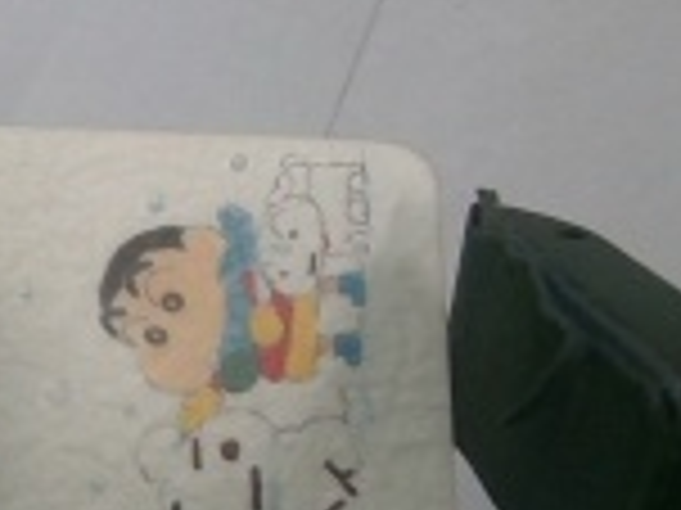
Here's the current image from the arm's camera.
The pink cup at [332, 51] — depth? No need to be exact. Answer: No pink cup in view, so I can't say.
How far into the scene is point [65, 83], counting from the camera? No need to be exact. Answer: I'd say 20 centimeters.
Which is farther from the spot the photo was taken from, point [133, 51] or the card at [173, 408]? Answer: The farther one is point [133, 51].
